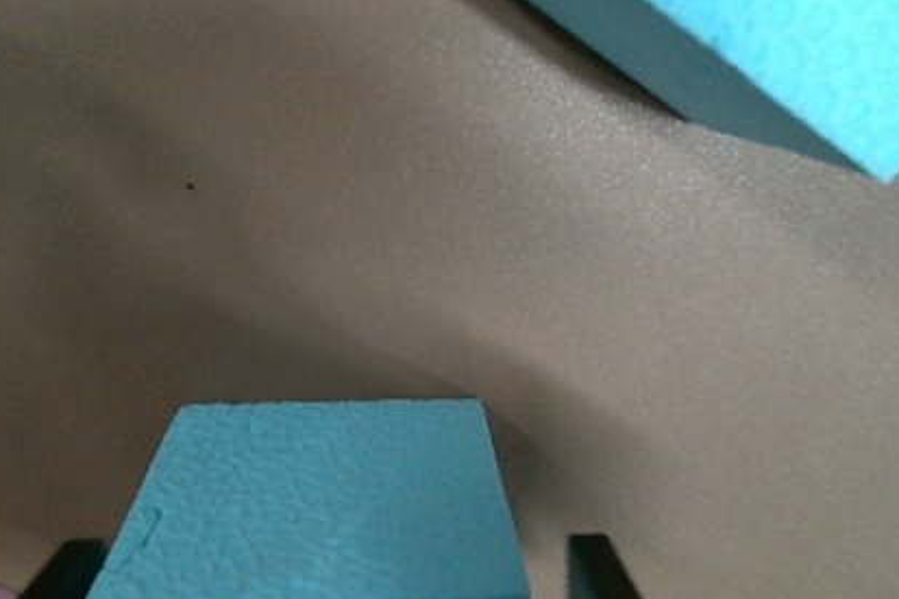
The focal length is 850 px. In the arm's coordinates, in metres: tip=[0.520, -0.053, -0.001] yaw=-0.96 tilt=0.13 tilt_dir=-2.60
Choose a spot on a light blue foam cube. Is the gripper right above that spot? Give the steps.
Light blue foam cube: at (314, 591)
Going straight down, the gripper lands at: (340, 536)
Error right in the picture ≈ 0.001 m
Error up in the picture ≈ 0.028 m, ignoring height (the point only appears below the landing spot because of the viewpoint)
Picture right, in the arm's axes = (cos(yaw), sin(yaw)) = (cos(-0.96), sin(-0.96)) = (0.574, -0.819)
Picture up, in the arm's axes = (-sin(yaw), cos(yaw)) = (0.819, 0.574)
Move = error right · picture right + error up · picture up = 0.001 · (0.574, -0.819) + 0.028 · (0.819, 0.574) = (0.024, 0.015) m
Target = tip + move = (0.520, -0.053) + (0.024, 0.015) = (0.544, -0.038) m
Distance to move = √(0.024² + 0.015²) = 0.028 m
Lined up (within 0.02 m)? 0.028 ≥ 0.02, so no
